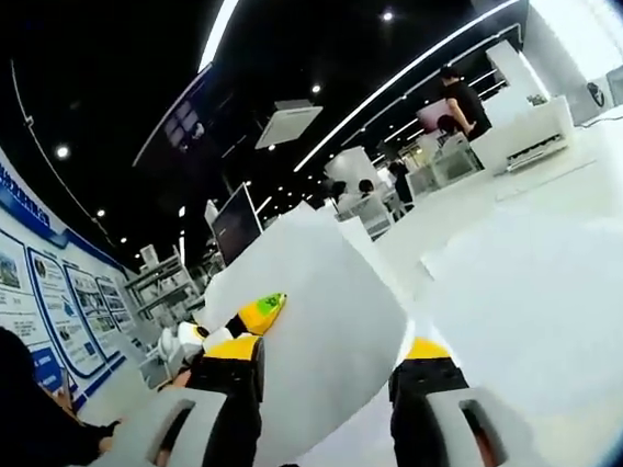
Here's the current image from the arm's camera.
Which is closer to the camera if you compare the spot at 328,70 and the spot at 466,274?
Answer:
the spot at 466,274
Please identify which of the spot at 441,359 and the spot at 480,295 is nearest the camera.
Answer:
the spot at 441,359
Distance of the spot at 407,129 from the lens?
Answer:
216.3 in
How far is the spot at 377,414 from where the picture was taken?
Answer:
5.2 in
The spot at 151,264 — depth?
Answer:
147.2 in
